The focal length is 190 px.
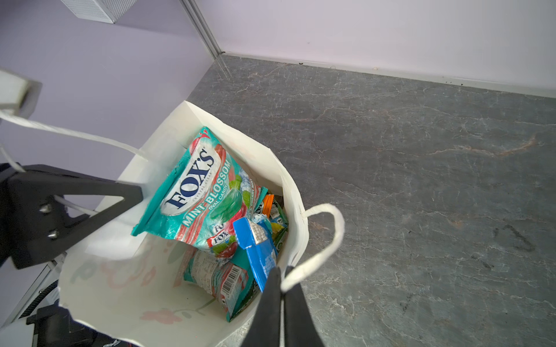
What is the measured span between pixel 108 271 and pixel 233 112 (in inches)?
18.89

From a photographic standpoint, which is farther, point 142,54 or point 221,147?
point 142,54

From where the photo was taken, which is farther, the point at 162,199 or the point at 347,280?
the point at 347,280

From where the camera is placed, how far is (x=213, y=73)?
2.329 feet

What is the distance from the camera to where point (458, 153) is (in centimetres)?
38.8

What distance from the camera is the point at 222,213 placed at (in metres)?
0.231

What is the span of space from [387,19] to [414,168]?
0.321 metres

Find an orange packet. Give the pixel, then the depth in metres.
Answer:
(267, 202), 0.266 metres

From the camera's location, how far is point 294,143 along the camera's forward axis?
496 mm

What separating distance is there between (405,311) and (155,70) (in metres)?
0.845

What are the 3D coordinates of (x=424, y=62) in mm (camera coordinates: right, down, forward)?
(344, -237, 470)

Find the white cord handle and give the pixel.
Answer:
(338, 228)

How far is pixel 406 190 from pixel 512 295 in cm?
19.2

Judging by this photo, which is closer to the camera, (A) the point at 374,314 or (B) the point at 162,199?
(B) the point at 162,199

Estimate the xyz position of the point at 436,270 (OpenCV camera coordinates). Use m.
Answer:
(0.257, 0.161, 0.322)

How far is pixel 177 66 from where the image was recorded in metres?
0.678

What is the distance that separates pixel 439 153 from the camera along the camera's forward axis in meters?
0.397

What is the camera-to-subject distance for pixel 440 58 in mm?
449

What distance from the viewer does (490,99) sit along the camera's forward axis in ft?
1.364
